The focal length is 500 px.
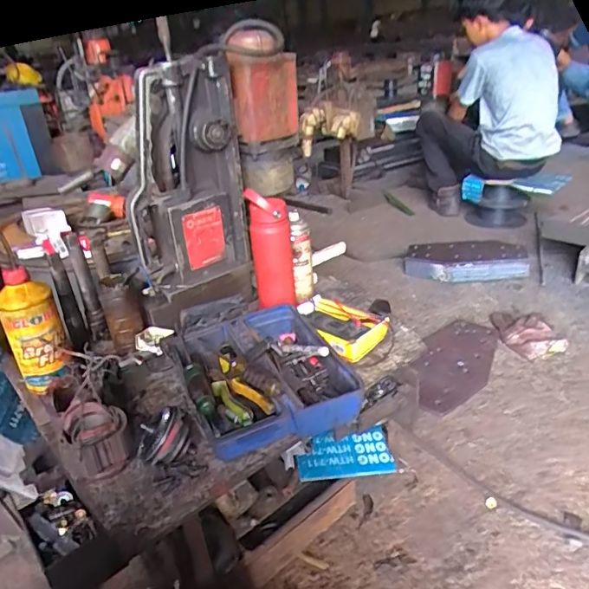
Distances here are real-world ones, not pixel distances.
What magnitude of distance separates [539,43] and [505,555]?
1.96m

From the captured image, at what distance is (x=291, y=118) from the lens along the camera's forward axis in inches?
43.01

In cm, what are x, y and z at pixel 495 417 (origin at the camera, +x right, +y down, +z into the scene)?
(47.1, 28.8, 116.9)

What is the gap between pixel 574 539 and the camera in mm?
893

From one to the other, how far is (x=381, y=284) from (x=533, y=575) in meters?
1.13

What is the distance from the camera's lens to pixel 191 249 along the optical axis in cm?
99.5

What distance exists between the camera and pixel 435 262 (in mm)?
1800

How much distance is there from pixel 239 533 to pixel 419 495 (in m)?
0.38

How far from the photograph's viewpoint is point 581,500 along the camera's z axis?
0.97m

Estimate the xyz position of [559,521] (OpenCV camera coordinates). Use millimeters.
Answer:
(495, 424, 928)

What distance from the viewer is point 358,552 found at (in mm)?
896

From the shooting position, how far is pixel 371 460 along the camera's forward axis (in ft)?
3.12

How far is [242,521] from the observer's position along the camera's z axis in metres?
0.84

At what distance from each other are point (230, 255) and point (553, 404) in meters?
0.84

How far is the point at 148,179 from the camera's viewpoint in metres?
0.96

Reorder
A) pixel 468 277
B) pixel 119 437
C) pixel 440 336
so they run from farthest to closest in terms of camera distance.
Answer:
pixel 468 277
pixel 440 336
pixel 119 437

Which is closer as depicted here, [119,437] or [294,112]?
[119,437]

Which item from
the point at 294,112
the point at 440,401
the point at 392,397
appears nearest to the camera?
the point at 392,397

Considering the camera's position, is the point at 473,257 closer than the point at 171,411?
No

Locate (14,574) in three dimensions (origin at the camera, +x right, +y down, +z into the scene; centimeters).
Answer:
(-51.1, 51.1, 90.8)

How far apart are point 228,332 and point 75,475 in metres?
0.32

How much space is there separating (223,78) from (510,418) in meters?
0.97

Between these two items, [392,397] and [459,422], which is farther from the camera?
[459,422]
